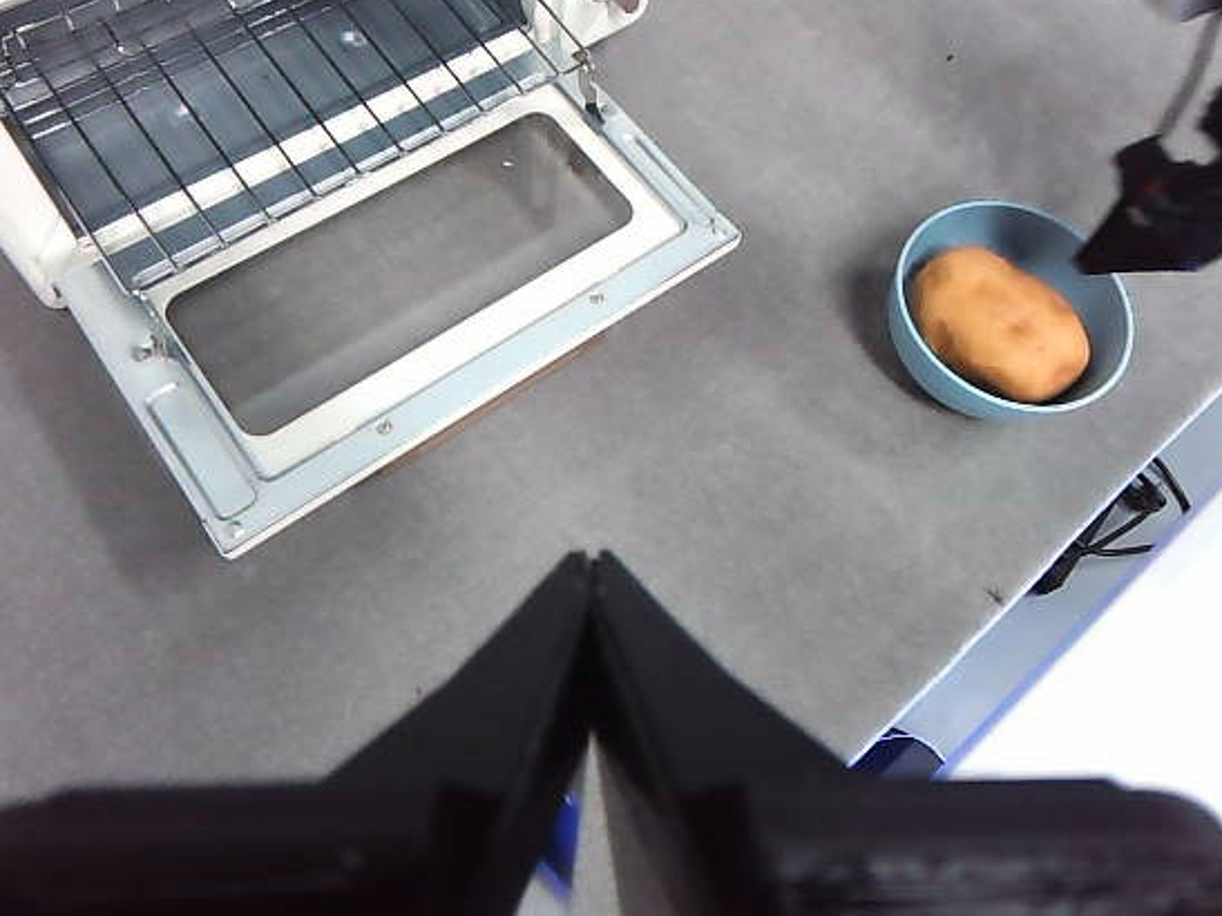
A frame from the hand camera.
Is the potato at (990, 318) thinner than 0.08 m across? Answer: yes
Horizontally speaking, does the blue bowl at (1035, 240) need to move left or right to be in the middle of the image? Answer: left
